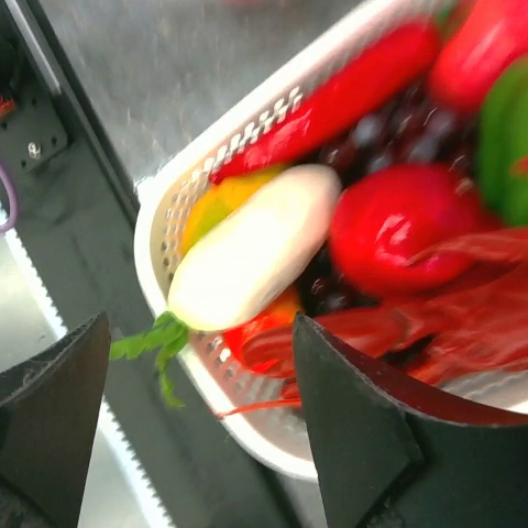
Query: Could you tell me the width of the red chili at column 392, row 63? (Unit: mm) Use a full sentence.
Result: The breadth of the red chili at column 392, row 63 is about 28 mm.
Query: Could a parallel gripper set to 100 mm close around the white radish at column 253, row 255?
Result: Yes
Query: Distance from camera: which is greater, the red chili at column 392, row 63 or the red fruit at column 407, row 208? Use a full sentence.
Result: As for the red chili at column 392, row 63 and the red fruit at column 407, row 208, the farther away is the red chili.
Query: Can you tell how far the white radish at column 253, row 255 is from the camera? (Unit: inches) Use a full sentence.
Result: From where the picture was taken, the white radish at column 253, row 255 is about 9.6 in away.
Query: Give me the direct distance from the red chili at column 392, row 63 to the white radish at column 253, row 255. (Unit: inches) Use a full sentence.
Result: Measured point to point, the red chili at column 392, row 63 and the white radish at column 253, row 255 are 5.3 in apart.
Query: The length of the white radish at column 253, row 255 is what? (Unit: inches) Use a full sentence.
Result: The longest measurement of the white radish at column 253, row 255 is around 5.0 in.
